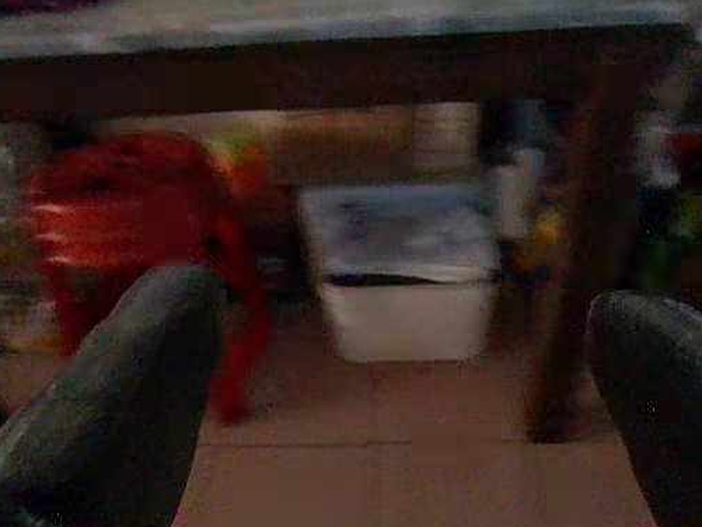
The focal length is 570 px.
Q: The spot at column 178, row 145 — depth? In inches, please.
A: ~38.0 inches
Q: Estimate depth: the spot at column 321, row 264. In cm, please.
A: ~101.5 centimetres
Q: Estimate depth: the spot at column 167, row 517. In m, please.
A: ~0.079 metres
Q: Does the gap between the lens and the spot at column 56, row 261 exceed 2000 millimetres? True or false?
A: false
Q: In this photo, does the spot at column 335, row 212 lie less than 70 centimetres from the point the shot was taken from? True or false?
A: false
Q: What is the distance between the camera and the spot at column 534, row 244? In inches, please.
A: ~43.2 inches
